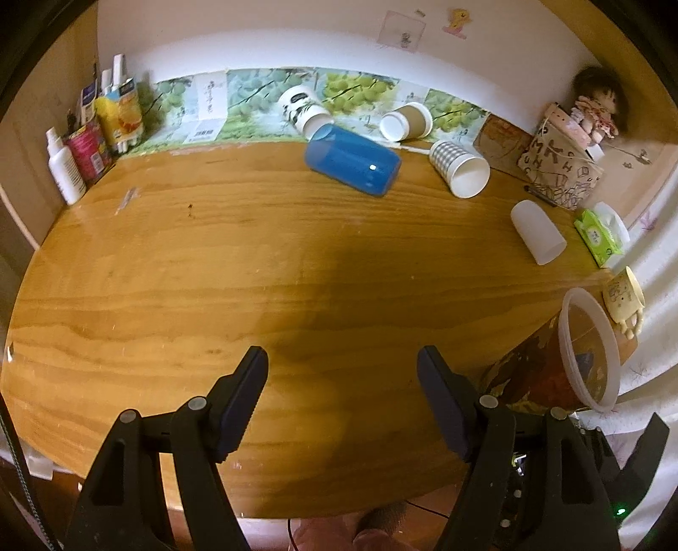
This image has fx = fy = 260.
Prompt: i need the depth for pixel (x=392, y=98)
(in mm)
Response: 383 millimetres

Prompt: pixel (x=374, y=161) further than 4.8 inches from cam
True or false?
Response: true

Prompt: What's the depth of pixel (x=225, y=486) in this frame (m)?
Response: 0.123 metres

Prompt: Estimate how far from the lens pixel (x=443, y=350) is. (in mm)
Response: 207 millimetres

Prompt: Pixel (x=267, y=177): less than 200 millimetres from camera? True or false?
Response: false

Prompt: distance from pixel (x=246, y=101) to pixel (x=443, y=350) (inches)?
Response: 18.8 inches

